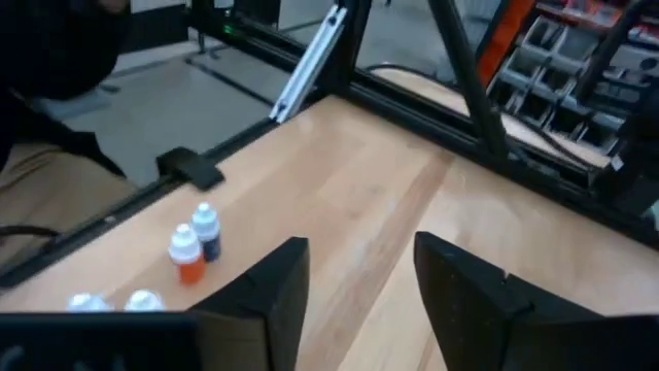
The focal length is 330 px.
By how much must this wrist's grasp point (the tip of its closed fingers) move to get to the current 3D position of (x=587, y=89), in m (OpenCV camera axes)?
(0.135, -0.074, 0.079)

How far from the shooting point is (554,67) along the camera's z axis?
5.142 feet

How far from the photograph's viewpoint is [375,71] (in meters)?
0.50

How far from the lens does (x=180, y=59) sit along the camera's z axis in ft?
6.89

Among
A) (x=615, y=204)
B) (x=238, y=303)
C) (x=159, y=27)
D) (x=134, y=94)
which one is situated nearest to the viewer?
(x=238, y=303)

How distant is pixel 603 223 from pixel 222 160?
405mm

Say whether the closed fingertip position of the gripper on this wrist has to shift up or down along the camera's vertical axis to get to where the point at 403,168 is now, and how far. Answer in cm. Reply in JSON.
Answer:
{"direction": "up", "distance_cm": 3.8}

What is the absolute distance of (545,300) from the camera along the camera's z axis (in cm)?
6.1

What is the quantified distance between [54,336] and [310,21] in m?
3.30

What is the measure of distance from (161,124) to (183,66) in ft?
2.09

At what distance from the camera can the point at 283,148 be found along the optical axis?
346 millimetres

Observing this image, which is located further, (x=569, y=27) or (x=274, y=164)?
(x=569, y=27)

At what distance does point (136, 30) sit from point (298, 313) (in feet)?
7.38

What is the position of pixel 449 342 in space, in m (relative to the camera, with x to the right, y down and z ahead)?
(0.029, 0.038, 0.081)

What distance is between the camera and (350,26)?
39.4 cm

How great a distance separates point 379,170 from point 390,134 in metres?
0.08

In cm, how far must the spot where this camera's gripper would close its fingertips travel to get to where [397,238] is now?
18.7

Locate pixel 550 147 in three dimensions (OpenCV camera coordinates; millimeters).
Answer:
(294, -52, 444)

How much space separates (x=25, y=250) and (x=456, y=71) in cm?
40.2

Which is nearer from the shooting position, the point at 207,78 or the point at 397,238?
the point at 397,238

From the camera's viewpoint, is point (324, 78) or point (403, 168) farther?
point (324, 78)

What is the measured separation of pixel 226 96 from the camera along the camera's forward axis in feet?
6.18

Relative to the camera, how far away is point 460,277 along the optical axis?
0.07 m

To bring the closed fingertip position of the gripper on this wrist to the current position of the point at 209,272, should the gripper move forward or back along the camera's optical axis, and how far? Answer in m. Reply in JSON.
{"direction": "forward", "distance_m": 0.121}

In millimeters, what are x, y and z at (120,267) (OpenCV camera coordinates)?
(-140, 54, 220)

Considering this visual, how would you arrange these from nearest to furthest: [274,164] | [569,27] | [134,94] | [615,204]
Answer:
[274,164]
[615,204]
[569,27]
[134,94]

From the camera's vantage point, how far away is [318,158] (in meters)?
0.35
